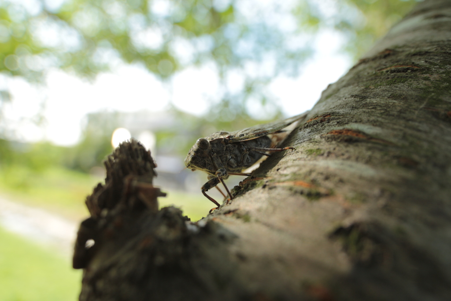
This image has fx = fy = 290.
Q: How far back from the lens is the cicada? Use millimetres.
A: about 87 millimetres
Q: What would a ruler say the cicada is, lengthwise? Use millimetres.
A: about 38 millimetres
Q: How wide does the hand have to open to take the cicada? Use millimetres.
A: about 14 millimetres
